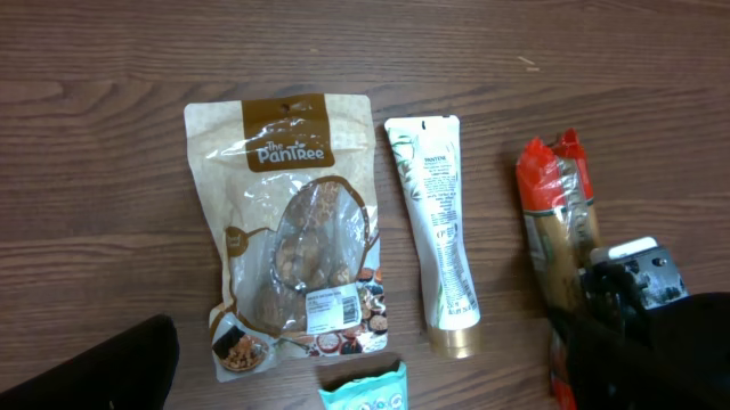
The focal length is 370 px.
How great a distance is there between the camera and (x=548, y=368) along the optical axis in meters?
0.387

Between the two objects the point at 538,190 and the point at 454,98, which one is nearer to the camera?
the point at 538,190

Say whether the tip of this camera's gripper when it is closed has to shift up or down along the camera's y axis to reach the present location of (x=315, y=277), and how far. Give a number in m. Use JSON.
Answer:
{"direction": "down", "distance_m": 0.026}

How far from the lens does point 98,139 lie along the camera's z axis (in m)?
0.295

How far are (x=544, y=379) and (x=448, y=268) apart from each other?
0.195 m

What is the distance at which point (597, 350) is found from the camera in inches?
3.11

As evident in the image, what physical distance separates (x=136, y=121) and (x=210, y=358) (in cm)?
20.9

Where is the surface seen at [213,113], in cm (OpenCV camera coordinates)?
(-12.2, -7.4, 29.3)

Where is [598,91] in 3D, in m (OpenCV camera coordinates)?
(0.243, -0.121, 0.386)

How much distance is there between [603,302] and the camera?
285mm

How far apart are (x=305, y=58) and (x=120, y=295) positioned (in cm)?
25.4

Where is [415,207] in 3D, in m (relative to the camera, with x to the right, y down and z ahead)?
(0.041, 0.001, 0.312)

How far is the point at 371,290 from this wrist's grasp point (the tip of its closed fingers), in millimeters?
238

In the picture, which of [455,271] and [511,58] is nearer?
[455,271]

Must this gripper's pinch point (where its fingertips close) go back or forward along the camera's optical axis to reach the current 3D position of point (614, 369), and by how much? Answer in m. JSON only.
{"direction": "back", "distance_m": 0.023}

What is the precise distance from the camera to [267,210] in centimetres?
29.0

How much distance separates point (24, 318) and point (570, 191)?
0.457 metres

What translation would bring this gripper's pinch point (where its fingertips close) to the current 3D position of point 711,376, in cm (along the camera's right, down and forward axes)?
(16.4, 4.7, 7.9)

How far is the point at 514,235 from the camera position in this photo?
1.224 feet

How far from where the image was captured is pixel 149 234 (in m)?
0.305

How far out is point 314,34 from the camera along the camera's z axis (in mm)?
326

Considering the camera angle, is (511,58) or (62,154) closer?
(62,154)

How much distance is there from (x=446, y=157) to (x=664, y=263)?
179mm

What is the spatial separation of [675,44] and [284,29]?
0.421 meters

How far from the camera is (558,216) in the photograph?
317mm
